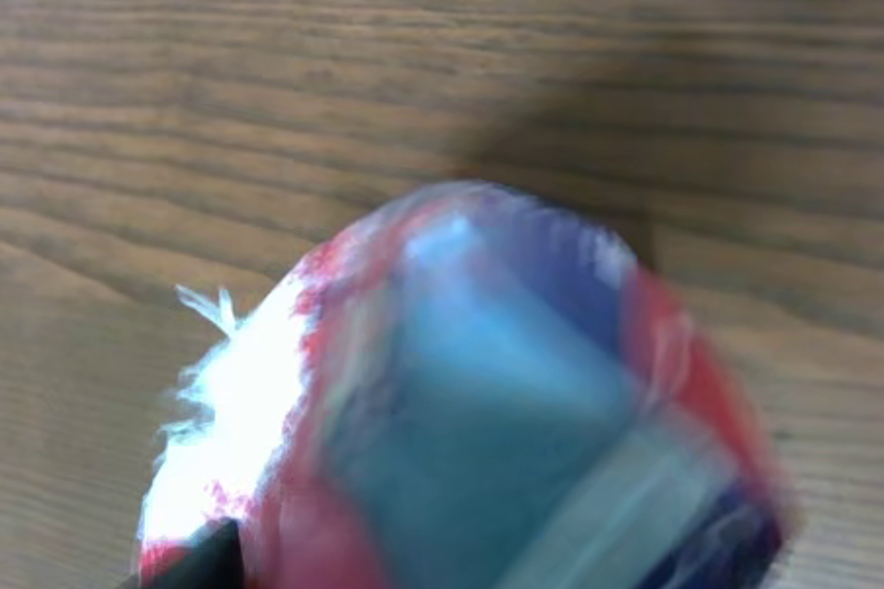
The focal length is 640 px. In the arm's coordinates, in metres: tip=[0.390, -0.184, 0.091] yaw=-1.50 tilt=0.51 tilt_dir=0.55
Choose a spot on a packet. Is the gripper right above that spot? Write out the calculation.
Packet: at (478, 447)
Spot straight below the gripper: (417, 554)
Gap right in the image: about 0.009 m
Gap up in the image: about 0.016 m
Image right, in the arm's axes = (cos(yaw), sin(yaw)) = (cos(-1.50), sin(-1.50)) = (0.071, -0.997)
Image up, in the arm's axes = (-sin(yaw), cos(yaw)) = (0.997, 0.071)
Move = gap right * image right + gap up * image up = 0.009 * (0.071, -0.997) + 0.016 * (0.997, 0.071) = (0.017, -0.008) m
Goal = tip + move = (0.390, -0.184) + (0.017, -0.008) = (0.407, -0.192) m
Length of the move = sqrt(0.017^2 + (-0.008)^2) = 0.019 m
Lined up (within 0.02 m)? 0.019 < 0.02, so yes
